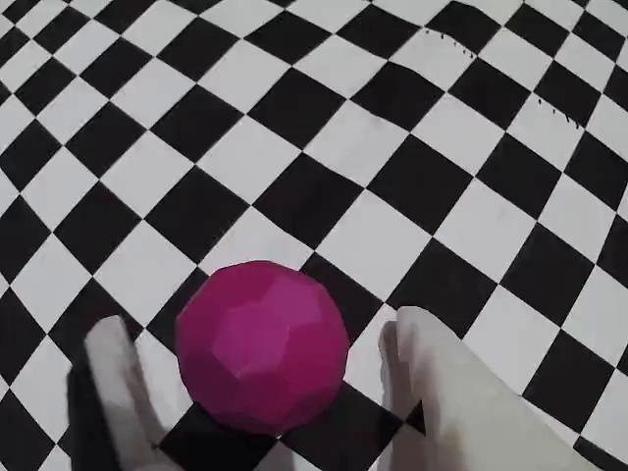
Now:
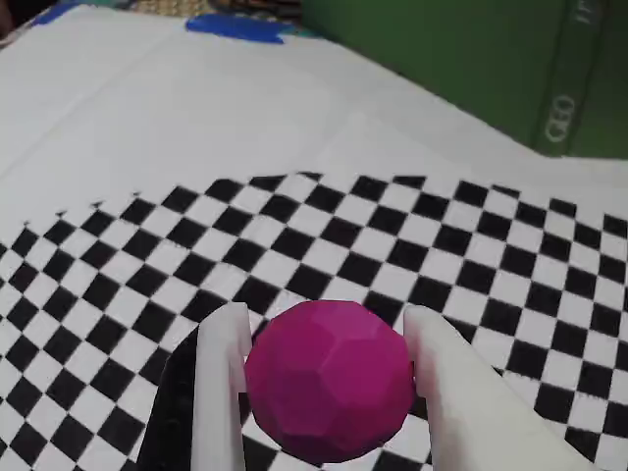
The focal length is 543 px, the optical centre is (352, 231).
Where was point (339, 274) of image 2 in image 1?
[606, 93]
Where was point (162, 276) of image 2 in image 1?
[316, 32]
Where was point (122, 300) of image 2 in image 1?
[233, 65]
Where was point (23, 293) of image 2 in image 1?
[52, 55]
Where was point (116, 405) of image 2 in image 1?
[192, 268]
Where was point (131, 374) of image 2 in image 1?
[235, 204]
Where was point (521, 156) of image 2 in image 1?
out of view
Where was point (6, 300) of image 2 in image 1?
[22, 68]
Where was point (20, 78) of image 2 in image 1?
out of view
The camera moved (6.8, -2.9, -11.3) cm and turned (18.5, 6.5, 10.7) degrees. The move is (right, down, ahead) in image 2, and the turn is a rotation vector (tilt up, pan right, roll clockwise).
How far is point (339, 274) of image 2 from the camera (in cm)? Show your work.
Match in image 1: (606, 93)
Lens distortion: too large to triangulate
Depth ≈ 28.5 cm
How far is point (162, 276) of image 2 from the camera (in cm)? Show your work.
Match in image 1: (316, 32)
Lens distortion: too large to triangulate
Depth ≈ 27.7 cm
